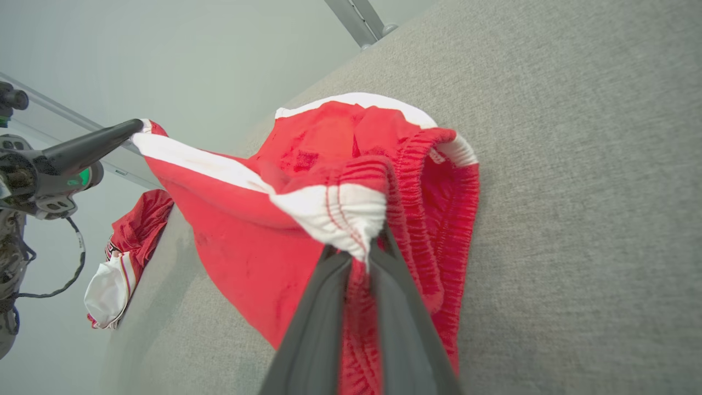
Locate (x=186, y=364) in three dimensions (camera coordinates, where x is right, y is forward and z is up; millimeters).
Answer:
(-164, 264, -168)

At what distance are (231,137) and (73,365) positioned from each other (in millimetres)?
888

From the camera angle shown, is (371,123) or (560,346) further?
(371,123)

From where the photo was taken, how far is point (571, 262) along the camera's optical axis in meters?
0.11

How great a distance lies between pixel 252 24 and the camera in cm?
62.1

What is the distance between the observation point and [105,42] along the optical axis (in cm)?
69.4

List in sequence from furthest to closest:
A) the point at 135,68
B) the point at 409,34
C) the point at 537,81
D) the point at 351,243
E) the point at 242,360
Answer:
the point at 135,68
the point at 409,34
the point at 242,360
the point at 537,81
the point at 351,243

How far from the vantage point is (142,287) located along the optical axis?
0.46m

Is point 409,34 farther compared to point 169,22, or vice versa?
point 169,22

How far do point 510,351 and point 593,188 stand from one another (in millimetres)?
79

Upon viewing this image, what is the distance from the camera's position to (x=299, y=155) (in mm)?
244

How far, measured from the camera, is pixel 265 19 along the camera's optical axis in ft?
2.00

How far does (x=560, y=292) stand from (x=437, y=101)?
14.2cm

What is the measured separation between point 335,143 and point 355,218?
0.15 meters

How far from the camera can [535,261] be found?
11.7 cm

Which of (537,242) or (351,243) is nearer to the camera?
(351,243)

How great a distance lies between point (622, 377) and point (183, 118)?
3.679 ft

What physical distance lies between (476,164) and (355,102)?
138mm

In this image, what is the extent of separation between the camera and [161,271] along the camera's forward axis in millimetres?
421

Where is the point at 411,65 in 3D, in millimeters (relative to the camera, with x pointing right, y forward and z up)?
(55, 242, 119)

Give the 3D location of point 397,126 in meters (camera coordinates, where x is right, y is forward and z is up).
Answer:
(0.026, 0.146, 0.038)

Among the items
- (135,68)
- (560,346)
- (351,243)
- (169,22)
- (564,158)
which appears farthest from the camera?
(135,68)

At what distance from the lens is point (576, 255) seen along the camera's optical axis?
0.358ft
